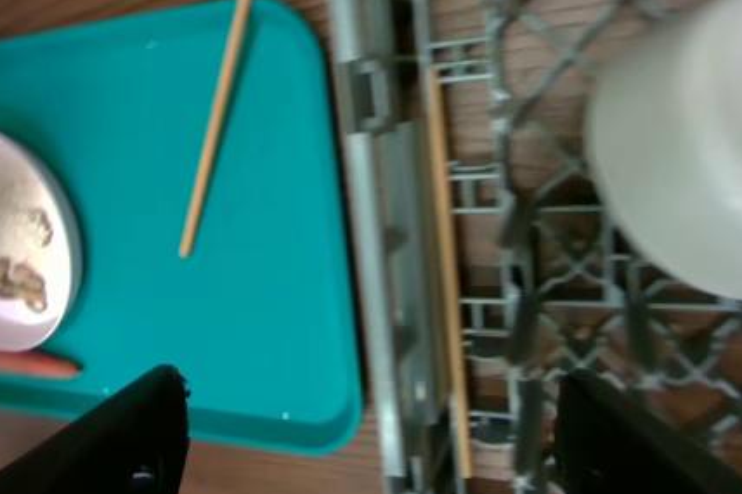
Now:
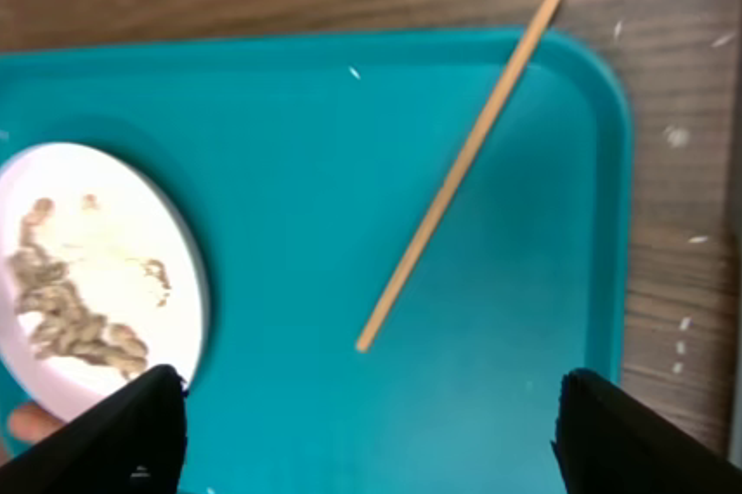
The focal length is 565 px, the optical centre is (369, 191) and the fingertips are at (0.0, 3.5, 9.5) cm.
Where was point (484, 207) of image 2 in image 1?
[248, 135]
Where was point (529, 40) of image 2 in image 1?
[242, 1]
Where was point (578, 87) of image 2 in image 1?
[294, 37]
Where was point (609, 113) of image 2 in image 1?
[314, 55]
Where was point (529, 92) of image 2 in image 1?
[264, 44]
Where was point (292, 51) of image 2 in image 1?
[106, 32]
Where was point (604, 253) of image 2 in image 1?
[327, 160]
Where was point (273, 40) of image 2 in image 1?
[90, 26]
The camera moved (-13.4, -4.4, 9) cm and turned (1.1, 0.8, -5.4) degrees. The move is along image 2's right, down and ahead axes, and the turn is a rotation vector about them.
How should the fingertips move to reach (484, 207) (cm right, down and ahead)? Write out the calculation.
In image 1: (248, 135)
Lens distortion: small
With the camera's turn undone = (248, 135) rotated by (-1.1, -0.8, 5.4) degrees = (245, 134)
Parallax in x = 245 - 484 = -239 px
Pixels from centre = 245 - 369 = -124 px
Depth = (focal length * move right - pixels from centre * move ahead) / parallax = (565 * (-13.4) - (-124) * 9) / (-239) = (-7571 - (-1116)) / (-239) = -6455 / (-239) = 27.0 cm
Right of the camera = (x - centre x) * depth / focal length = (484 - 369) * 27.0 / 565 = 5.5 cm
Down from the camera = (y - centre y) * depth / focal length = (207 - 191) * 27.0 / 565 = 0.8 cm
From the fingertips = (right, down, depth) - fingertips = (5.5, 0.8, 27.0) - (0.0, 3.5, 9.5) = (5.5, -2.7, 17.5) cm
Would closing now pinch that exact spot? no
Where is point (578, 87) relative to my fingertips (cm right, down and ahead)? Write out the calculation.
In image 1: (294, 37)
Lens distortion: small
With the camera's turn undone = (294, 37) rotated by (-1.1, -0.8, 5.4) degrees = (301, 42)
Parallax in x = 301 - 578 = -277 px
Pixels from centre = 301 - 369 = -68 px
Depth = (focal length * move right - pixels from centre * move ahead) / parallax = (565 * (-13.4) - (-68) * 9) / (-277) = (-7571 - (-612)) / (-277) = -6959 / (-277) = 25.1 cm
Right of the camera = (x - centre x) * depth / focal length = (578 - 369) * 25.1 / 565 = 9.3 cm
Down from the camera = (y - centre y) * depth / focal length = (87 - 191) * 25.1 / 565 = -4.6 cm
From the fingertips = (right, down, depth) - fingertips = (9.3, -4.6, 25.1) - (0.0, 3.5, 9.5) = (9.3, -8.1, 15.6) cm
Would closing now pinch that exact spot? no
